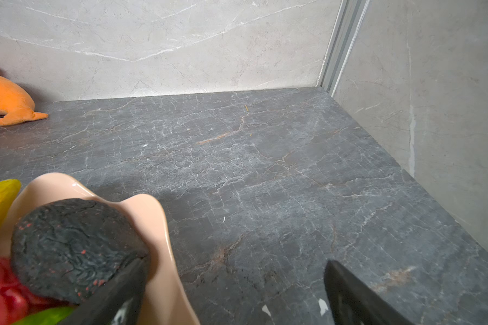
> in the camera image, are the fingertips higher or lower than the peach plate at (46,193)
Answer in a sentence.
The fingertips are lower in the camera image.
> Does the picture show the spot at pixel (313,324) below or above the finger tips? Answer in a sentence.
In the picture, the spot at pixel (313,324) is below the finger tips.
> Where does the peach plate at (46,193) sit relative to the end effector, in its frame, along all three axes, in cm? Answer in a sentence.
It's 16cm left, 0cm up and 6cm forward.
